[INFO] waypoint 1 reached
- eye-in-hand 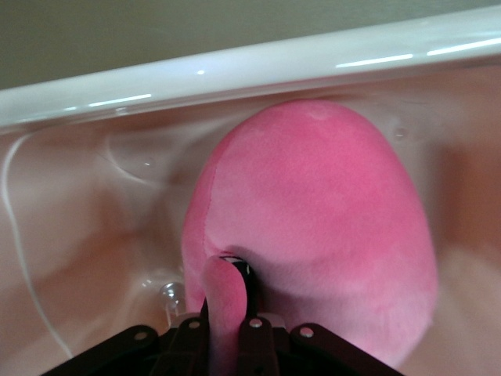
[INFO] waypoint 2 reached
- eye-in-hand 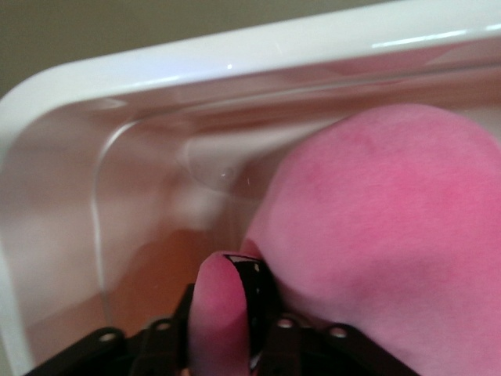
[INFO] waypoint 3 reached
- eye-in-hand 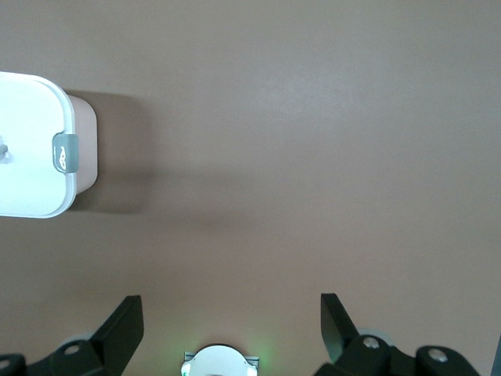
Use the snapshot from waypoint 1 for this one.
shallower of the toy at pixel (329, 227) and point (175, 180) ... toy at pixel (329, 227)
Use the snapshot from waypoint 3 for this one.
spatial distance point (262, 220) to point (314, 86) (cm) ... 30.4
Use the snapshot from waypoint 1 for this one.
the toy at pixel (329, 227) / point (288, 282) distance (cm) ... 3.3
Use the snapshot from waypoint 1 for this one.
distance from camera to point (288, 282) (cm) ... 14.5
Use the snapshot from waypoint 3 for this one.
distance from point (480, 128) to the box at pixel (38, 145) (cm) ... 84.2
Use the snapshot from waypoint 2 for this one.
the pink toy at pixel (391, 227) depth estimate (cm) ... 12.8
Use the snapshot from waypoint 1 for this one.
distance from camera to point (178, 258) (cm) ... 28.5
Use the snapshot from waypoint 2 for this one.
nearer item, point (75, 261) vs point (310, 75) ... point (310, 75)
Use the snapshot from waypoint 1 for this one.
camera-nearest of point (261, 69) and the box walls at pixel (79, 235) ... point (261, 69)
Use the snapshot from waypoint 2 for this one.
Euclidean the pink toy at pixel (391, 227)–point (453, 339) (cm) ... 4.7
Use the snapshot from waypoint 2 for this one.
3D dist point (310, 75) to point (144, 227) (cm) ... 15.0
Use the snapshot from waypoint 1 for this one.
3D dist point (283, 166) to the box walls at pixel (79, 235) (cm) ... 17.5
